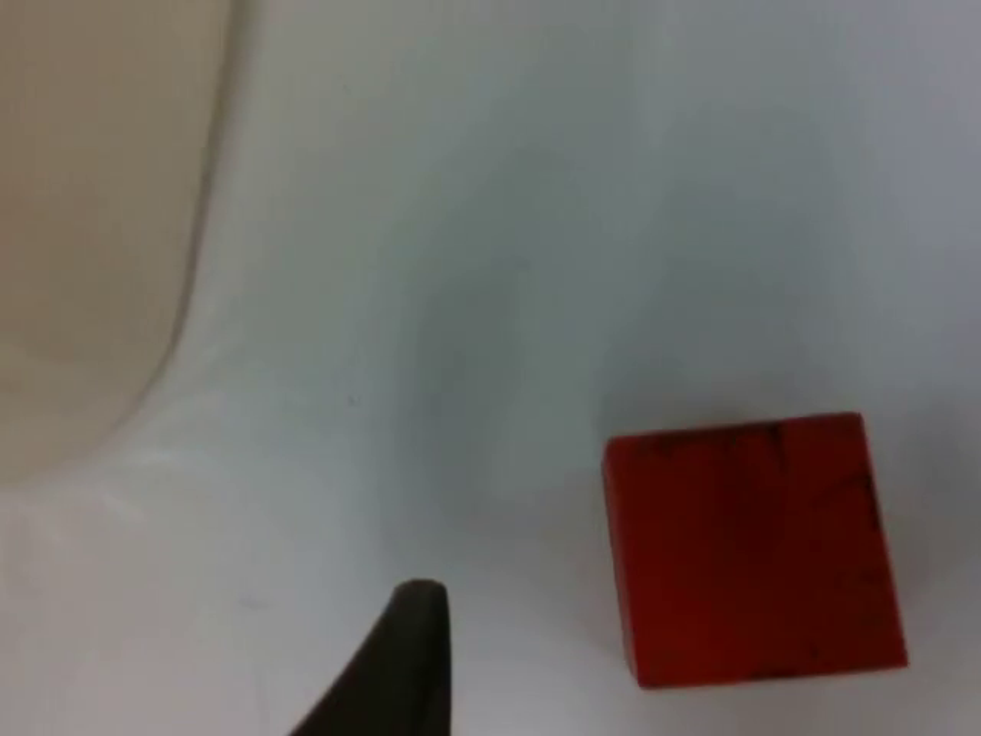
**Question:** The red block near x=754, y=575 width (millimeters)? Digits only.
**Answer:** 49

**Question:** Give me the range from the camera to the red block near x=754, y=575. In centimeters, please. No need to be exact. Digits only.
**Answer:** 17

